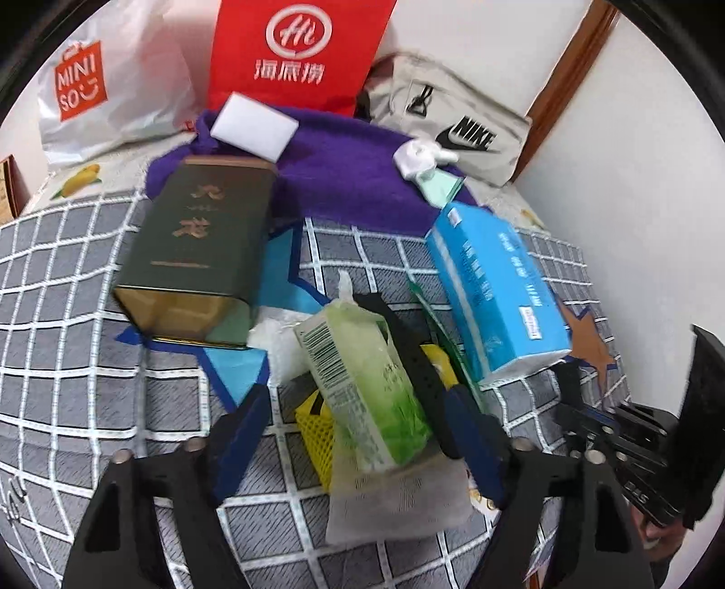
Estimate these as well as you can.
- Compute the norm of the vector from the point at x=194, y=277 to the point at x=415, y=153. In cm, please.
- It's about 30.8 centimeters.
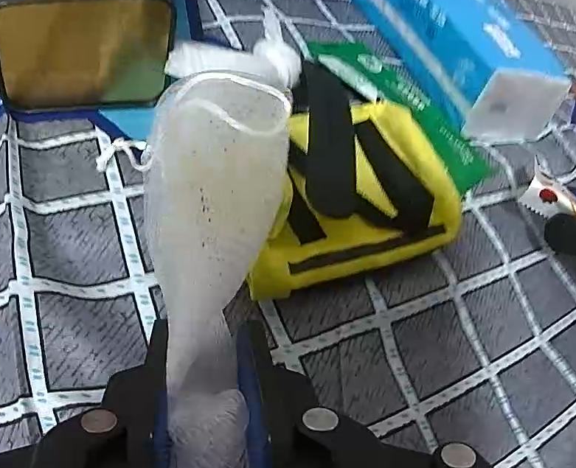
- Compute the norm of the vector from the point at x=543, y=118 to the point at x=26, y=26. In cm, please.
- It's about 30.2 centimeters.
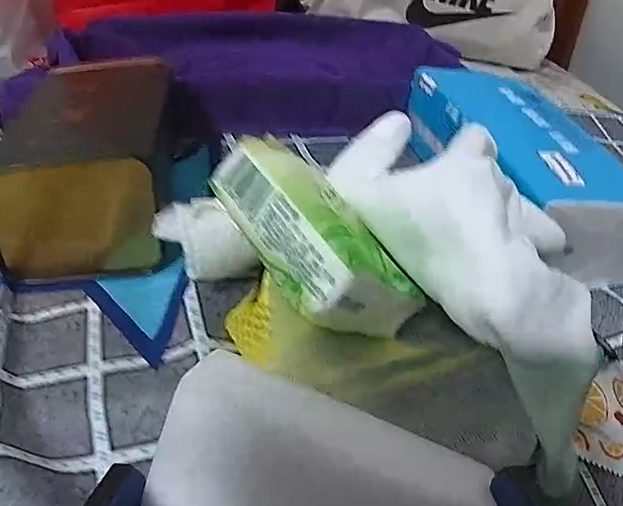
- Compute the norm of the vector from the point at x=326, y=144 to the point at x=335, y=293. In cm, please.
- It's about 20.0 centimeters.
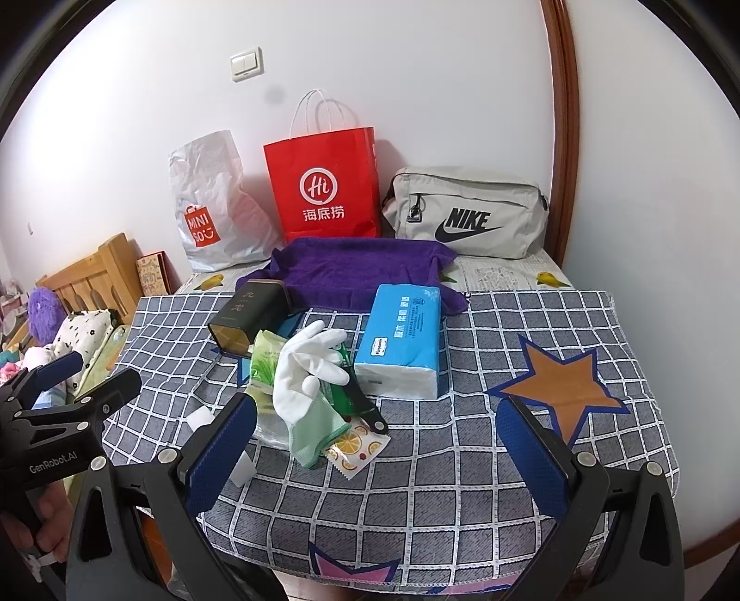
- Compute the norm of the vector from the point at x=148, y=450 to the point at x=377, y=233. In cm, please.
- It's about 61.1 centimeters.
